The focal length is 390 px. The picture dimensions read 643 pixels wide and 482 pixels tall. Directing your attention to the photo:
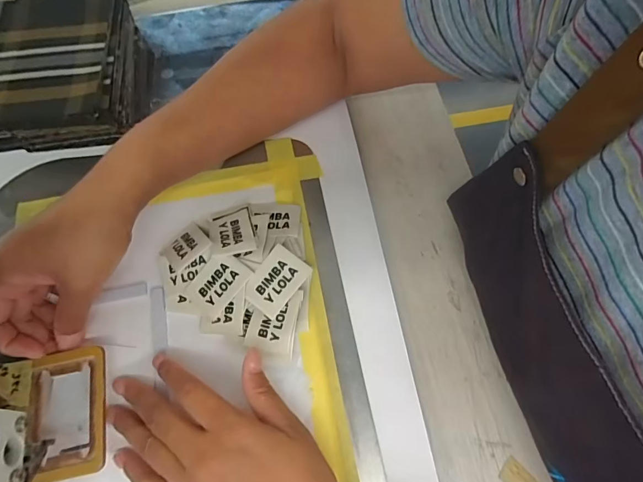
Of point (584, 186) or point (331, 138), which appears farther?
point (331, 138)

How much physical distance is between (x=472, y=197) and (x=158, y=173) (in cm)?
22.4

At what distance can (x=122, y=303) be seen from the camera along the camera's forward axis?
1.007ft

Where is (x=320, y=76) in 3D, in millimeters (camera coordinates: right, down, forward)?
(-1, -130, 306)

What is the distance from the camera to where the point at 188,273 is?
0.304 meters

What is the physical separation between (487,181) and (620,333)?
11.5 cm

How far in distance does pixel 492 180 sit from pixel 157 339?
26.8cm

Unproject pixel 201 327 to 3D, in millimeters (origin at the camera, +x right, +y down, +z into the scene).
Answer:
(-92, 66, 298)

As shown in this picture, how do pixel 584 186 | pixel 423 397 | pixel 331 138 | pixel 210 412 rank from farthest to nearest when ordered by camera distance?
pixel 331 138
pixel 423 397
pixel 210 412
pixel 584 186

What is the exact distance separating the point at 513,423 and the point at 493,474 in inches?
1.54

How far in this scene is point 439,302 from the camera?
0.324 metres

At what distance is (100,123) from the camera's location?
1.090ft

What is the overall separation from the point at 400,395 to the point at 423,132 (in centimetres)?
24.5

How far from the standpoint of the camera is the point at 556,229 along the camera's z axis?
0.747ft

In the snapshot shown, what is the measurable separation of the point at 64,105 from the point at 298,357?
286mm

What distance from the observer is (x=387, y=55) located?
30.3 centimetres

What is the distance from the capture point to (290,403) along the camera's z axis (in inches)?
10.89

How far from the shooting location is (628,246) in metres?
0.197

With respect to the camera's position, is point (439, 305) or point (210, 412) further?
point (439, 305)

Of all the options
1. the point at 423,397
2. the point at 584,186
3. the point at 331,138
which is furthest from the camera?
the point at 331,138

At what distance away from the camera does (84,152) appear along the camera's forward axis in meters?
0.360

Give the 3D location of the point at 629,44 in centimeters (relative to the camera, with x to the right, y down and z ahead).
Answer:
(14.3, -9.1, 18.0)

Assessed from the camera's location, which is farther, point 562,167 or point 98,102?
point 98,102
